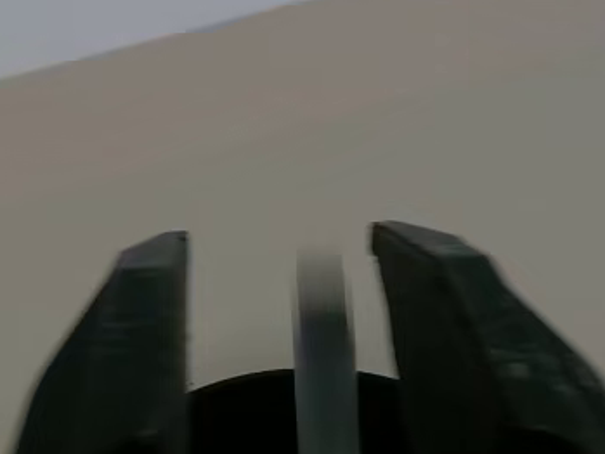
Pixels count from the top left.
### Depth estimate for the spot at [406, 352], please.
The depth is 91 millimetres.

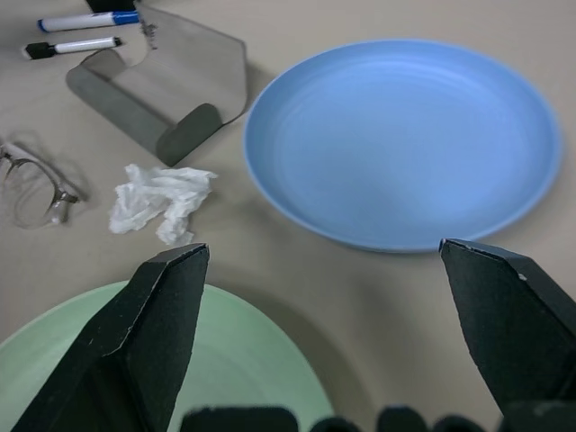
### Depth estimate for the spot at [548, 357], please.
The depth is 63 millimetres.

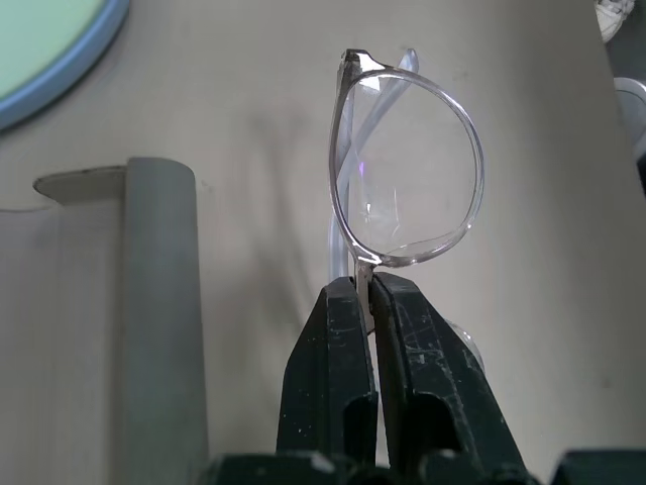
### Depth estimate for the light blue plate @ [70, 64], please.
The depth is 160 millimetres.

